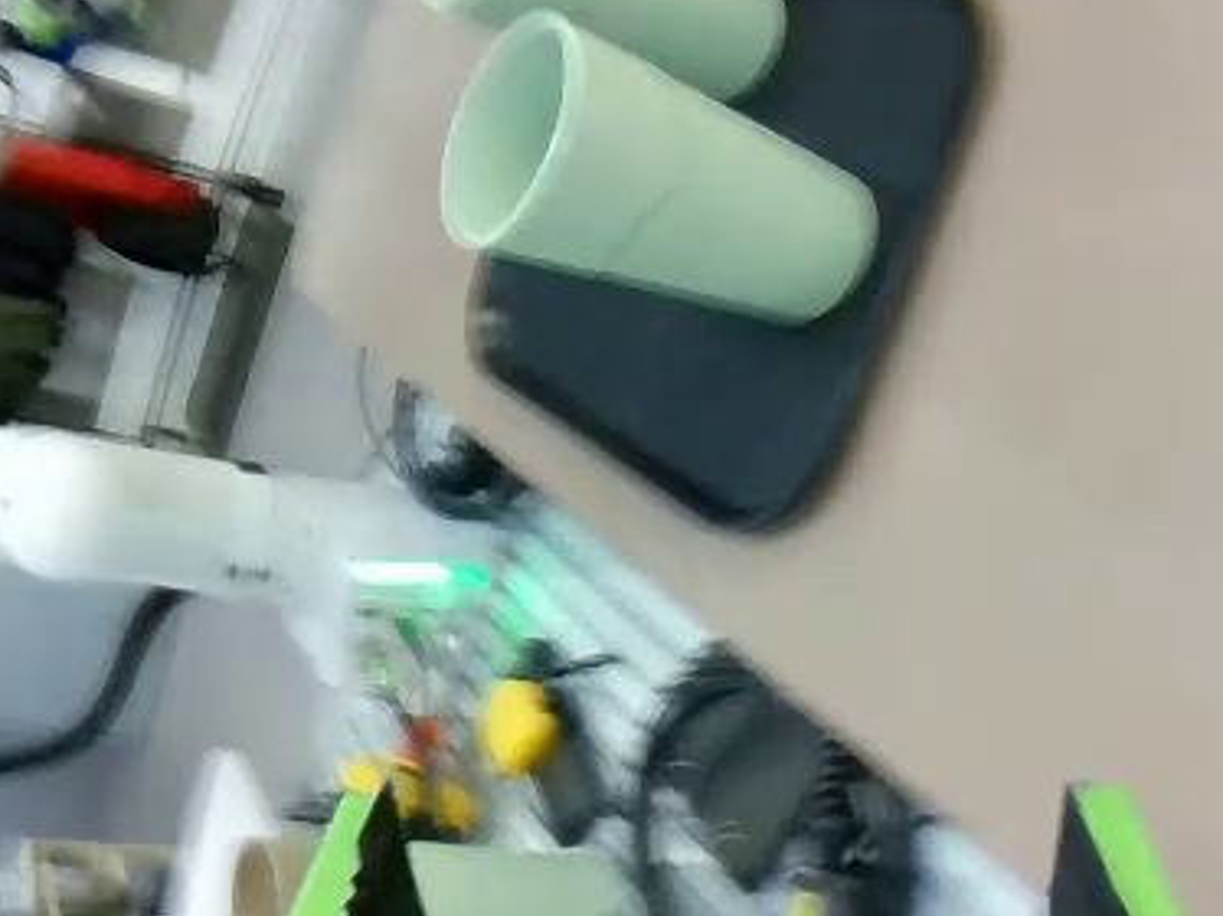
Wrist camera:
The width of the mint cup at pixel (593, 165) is 0.076 metres.
